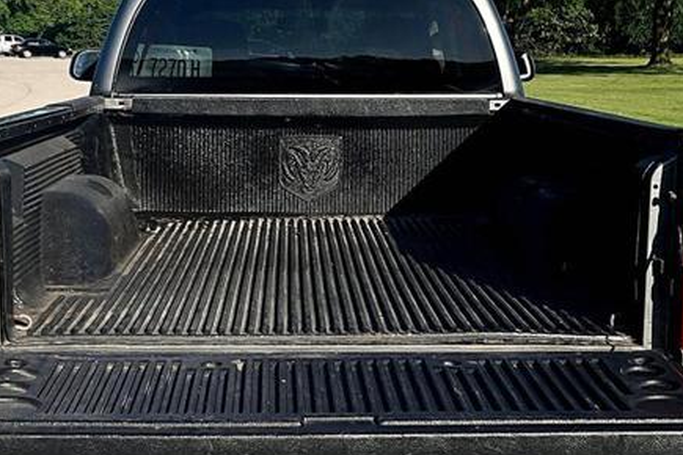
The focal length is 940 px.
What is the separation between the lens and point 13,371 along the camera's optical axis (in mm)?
2548

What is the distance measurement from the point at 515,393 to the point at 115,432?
3.40 ft

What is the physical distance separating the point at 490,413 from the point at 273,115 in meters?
2.29

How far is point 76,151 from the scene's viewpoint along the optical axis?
376cm

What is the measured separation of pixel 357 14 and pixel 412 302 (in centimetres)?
184

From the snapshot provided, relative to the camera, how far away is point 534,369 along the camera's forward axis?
2655 millimetres

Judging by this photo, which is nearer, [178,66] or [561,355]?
[561,355]

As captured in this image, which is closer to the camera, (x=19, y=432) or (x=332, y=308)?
(x=19, y=432)

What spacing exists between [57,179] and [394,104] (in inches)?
63.6

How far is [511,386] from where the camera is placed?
8.31ft

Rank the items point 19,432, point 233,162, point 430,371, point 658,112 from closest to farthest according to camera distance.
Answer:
point 19,432
point 430,371
point 233,162
point 658,112

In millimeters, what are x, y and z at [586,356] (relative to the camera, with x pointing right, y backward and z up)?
(706, -2733, -374)

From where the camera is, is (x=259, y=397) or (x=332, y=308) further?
(x=332, y=308)

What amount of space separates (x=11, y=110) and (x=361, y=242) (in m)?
19.3

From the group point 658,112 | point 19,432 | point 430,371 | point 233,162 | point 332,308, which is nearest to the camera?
point 19,432

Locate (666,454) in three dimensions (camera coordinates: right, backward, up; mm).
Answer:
(780, -2275, -545)

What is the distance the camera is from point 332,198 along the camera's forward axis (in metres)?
4.49

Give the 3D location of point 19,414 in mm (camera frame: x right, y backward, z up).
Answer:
(-801, -2312, -467)

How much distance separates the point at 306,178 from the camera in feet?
14.7

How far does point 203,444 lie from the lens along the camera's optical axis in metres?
2.22

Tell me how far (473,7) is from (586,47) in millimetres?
56699

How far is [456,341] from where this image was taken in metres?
2.82

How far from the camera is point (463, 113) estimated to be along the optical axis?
14.4 ft
